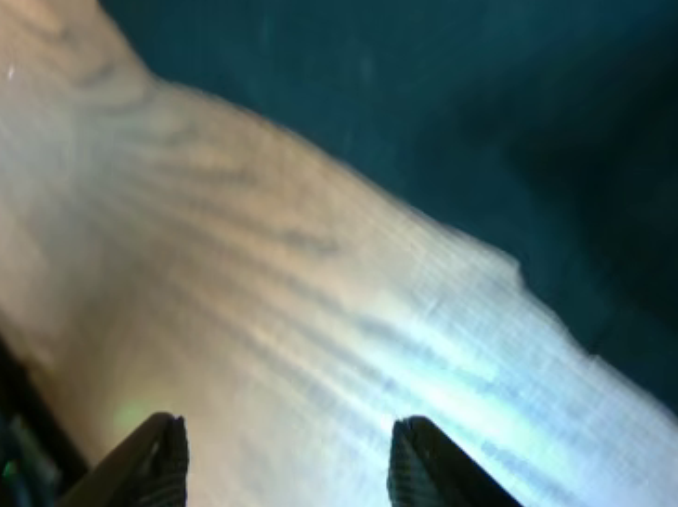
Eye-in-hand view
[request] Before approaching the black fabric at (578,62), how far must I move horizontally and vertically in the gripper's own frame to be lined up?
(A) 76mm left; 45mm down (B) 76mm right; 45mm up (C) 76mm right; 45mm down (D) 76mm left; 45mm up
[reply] B
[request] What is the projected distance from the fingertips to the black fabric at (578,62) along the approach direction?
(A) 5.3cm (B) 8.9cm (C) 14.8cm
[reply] B
